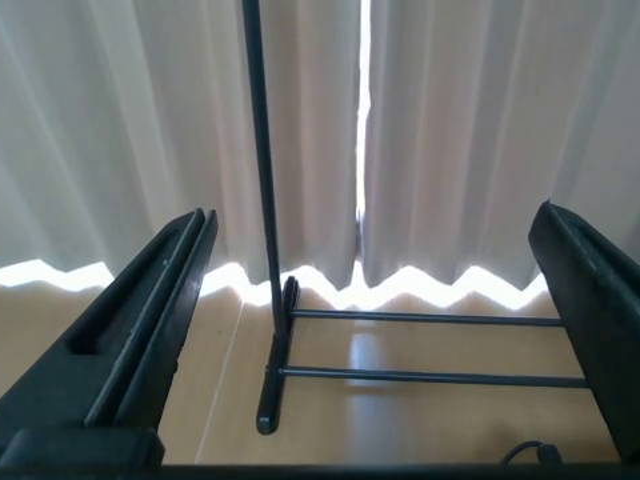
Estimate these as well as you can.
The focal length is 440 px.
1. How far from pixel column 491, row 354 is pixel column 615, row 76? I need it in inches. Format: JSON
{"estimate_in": 23.3}
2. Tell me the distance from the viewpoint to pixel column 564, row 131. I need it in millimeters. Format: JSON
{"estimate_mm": 808}
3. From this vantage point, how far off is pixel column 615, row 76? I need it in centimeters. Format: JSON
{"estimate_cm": 75.2}
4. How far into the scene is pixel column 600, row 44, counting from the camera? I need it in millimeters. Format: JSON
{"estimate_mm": 712}
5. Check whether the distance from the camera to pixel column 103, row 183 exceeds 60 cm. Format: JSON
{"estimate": true}
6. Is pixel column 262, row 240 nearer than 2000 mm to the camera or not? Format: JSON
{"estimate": true}
